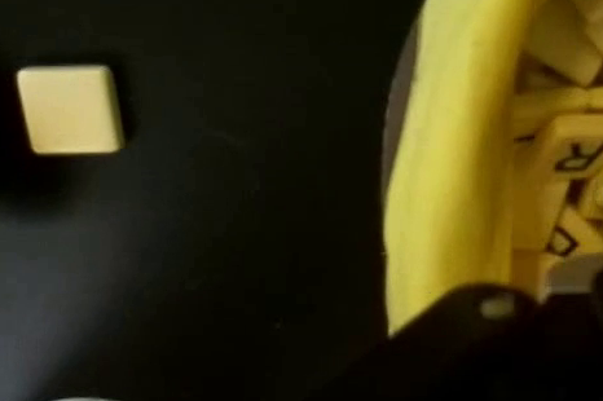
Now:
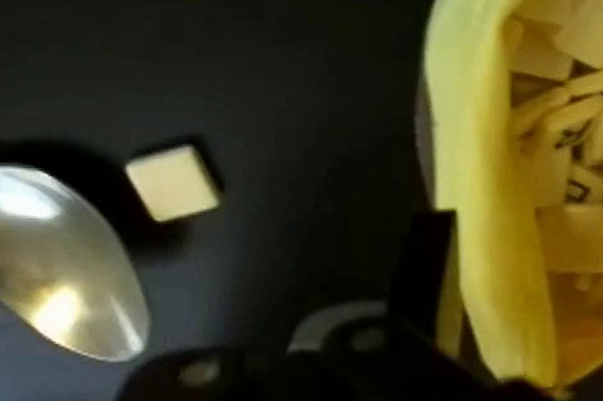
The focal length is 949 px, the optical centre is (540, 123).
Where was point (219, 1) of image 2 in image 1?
out of view
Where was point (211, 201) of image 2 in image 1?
[111, 143]
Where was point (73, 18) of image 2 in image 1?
out of view
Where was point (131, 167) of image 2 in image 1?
[24, 75]
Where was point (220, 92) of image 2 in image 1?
[163, 7]
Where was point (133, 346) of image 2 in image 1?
out of view
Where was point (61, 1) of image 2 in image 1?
out of view
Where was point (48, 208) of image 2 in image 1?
out of view
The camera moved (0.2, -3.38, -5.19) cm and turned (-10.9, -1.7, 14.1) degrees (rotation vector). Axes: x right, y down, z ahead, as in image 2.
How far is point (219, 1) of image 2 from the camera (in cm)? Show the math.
In image 1: out of view, so can't triangulate
Depth by eye ≈ 23.3 cm
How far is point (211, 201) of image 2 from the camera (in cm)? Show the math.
In image 1: (111, 143)
Lens distortion: small
Without the rotation = (111, 143) rotated by (10.9, 1.7, -14.1) degrees = (138, 64)
Shift in y = 64 − 201 = -137 px
Pixels from centre = 64 − 123 = -59 px
Depth = (focal length × move down − pixels from centre × move ahead) / shift = (949 × (-3.38) − (-59) × (-5.19)) / (-137) = (-3207.62 − 306.21) / (-137) = -3513.83 / (-137) = 25.6 cm
